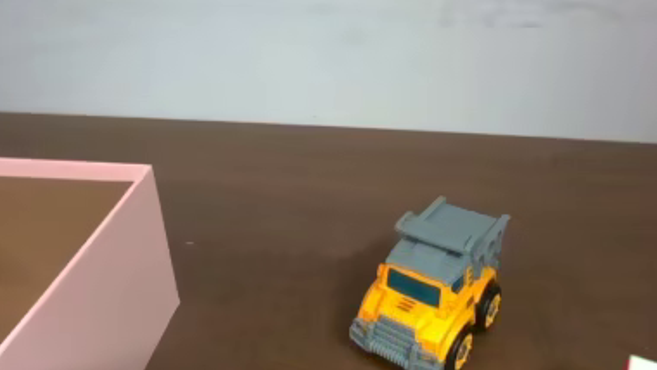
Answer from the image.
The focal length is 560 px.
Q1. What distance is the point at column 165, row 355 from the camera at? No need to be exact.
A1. 33 cm

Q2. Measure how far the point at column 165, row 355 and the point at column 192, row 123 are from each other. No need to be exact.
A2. 36 cm

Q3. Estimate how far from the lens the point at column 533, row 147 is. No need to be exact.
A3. 58 cm

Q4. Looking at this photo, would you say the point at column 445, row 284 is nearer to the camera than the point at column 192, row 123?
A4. Yep

